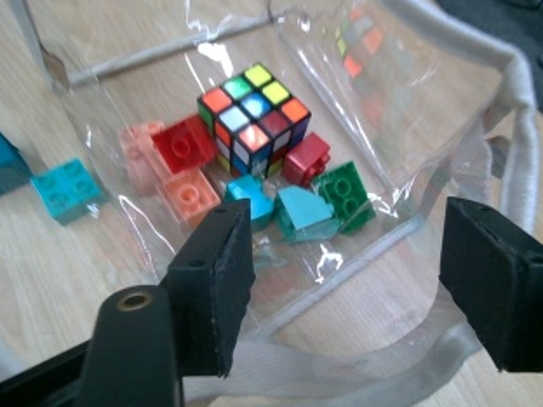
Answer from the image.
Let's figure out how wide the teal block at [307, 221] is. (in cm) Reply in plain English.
I'd put it at 3.9 cm.
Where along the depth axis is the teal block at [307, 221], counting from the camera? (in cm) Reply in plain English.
25.9 cm or so.
